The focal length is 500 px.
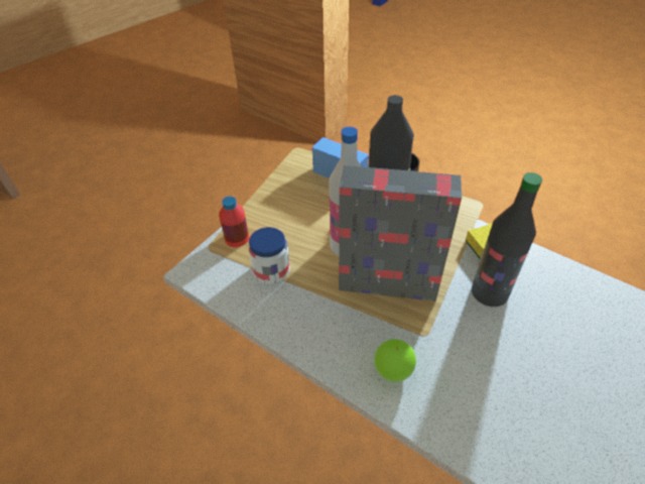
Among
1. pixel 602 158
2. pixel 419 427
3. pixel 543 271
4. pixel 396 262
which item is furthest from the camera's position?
pixel 602 158

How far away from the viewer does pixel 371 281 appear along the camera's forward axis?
989 millimetres

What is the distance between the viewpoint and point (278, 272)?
1.017 m

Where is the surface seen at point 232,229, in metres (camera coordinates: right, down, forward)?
(-0.194, -0.027, 1.072)

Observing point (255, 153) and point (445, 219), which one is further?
point (255, 153)

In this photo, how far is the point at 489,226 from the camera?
1097 mm

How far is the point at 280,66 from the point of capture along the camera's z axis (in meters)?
2.274

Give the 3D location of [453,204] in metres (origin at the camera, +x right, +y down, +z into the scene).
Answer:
(0.212, -0.061, 0.809)

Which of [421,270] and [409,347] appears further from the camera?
[421,270]

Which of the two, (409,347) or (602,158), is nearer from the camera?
(409,347)

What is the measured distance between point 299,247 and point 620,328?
2.159 feet

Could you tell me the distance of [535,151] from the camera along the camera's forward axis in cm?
235.9

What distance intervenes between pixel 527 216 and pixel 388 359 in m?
0.336

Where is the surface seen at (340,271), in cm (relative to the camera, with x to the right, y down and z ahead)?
(3.5, 5.9, 98.1)

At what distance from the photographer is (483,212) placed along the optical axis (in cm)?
209.1

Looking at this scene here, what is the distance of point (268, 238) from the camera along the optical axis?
0.996 meters

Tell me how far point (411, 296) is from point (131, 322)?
3.763 ft

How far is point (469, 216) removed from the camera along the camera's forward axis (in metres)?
1.166

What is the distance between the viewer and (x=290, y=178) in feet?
4.168

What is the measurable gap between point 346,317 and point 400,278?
0.131 metres

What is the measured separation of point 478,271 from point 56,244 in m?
1.728

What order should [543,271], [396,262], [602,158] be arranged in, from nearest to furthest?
[396,262], [543,271], [602,158]

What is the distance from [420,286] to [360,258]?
5.42 inches
